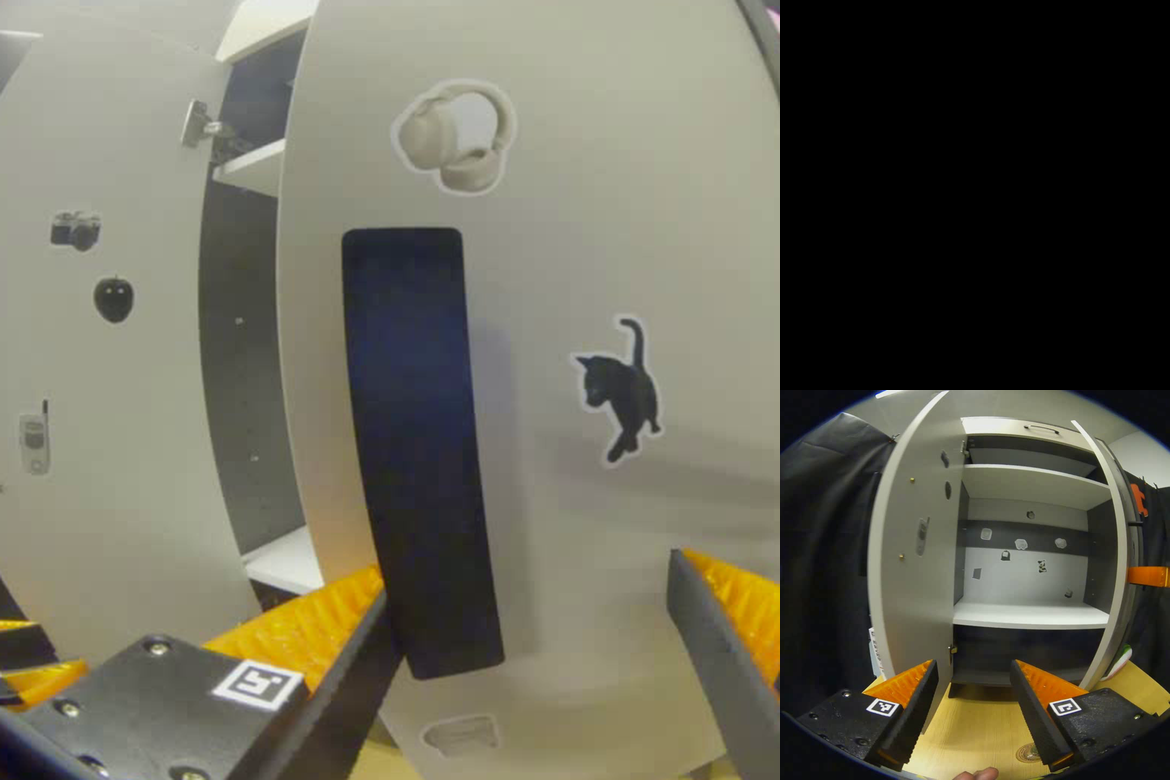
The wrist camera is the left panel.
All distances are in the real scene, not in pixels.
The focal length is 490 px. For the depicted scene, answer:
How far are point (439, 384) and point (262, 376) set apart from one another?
1.431 ft

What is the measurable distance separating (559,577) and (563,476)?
41 millimetres

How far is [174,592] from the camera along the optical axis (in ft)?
1.237

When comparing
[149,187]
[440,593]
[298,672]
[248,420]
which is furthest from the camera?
[248,420]

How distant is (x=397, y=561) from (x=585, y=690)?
0.109 metres

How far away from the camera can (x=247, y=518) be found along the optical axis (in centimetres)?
49.2

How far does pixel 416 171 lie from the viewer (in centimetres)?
14.0

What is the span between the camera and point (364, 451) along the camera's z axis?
0.121 meters

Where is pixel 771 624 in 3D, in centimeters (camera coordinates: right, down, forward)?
(8.4, 6.8, 7.4)

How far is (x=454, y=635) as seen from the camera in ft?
0.408

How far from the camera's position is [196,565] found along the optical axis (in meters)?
0.409

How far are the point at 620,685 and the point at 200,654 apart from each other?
156 millimetres

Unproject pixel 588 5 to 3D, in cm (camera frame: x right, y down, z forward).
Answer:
(6.6, -18.9, 12.7)

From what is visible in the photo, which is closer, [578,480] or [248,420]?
[578,480]

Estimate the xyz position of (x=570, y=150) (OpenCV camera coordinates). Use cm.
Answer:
(5.7, -9.4, 13.6)

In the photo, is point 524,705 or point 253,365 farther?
point 253,365

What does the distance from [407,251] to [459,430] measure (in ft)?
0.178

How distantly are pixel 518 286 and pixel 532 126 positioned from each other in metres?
0.067

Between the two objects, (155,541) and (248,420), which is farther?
(248,420)

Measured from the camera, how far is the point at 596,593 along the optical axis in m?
0.143

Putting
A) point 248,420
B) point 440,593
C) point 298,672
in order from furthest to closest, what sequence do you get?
1. point 248,420
2. point 440,593
3. point 298,672

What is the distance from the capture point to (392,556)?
12.3 cm

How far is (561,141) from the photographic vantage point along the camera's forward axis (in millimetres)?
136
